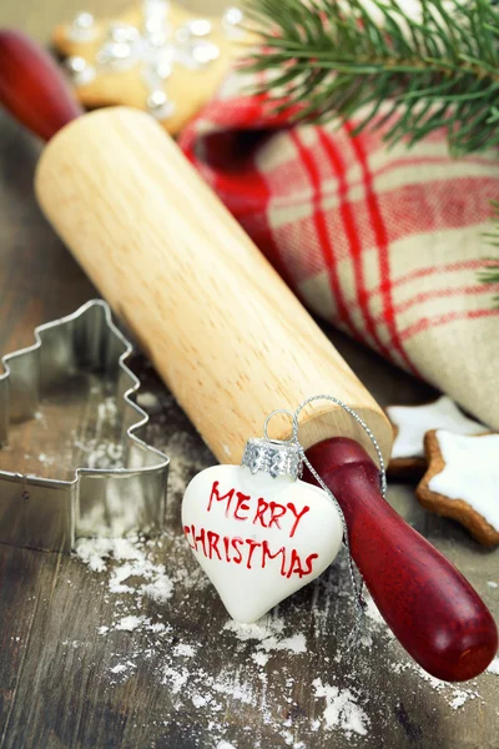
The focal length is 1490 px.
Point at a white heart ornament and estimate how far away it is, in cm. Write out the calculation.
Location: (258, 536)
Endpoints: (182, 502), (328, 566)
Span in the image = sqrt((328 - 182)**2 + (566 - 502)**2) = 159 px
Real span ~ 4.5 cm
Distance from the camera = focal length * real span / span in the image = 1490 * 4.5 / 159 = 42.2 cm
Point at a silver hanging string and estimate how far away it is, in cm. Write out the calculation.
Location: (336, 502)
Endpoints: (323, 395), (356, 642)
Span in the image = sqrt((356 - 323)**2 + (642 - 395)**2) = 249 px
Real span ~ 7.2 cm
Distance from the camera = focal length * real span / span in the image = 1490 * 7.2 / 249 = 43.1 cm
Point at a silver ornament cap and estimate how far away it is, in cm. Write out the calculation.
Location: (273, 457)
Endpoints: (245, 451), (302, 463)
Span in the image = sqrt((302 - 245)**2 + (463 - 451)**2) = 58 px
Real span ~ 1.7 cm
Distance from the camera = focal length * real span / span in the image = 1490 * 1.7 / 58 = 43.7 cm
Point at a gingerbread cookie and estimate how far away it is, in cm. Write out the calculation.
Location: (418, 428)
Endpoints: (388, 466), (458, 408)
Span in the image = sqrt((458 - 388)**2 + (466 - 408)**2) = 91 px
Real span ~ 3.0 cm
Distance from the camera = focal length * real span / span in the image = 1490 * 3.0 / 91 = 49.1 cm
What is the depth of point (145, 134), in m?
0.54
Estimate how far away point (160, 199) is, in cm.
51.3
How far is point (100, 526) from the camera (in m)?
0.45
